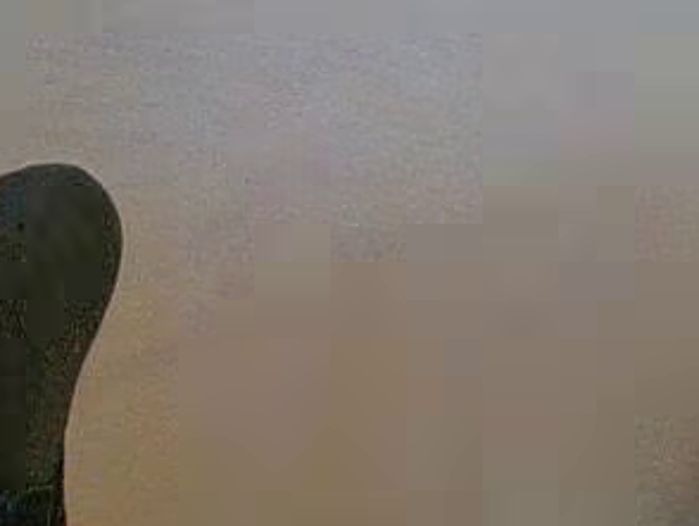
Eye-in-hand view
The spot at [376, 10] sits 9.0 inches from the camera.
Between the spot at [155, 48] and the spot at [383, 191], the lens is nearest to the spot at [155, 48].
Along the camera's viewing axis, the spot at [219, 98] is 9.0 inches out.
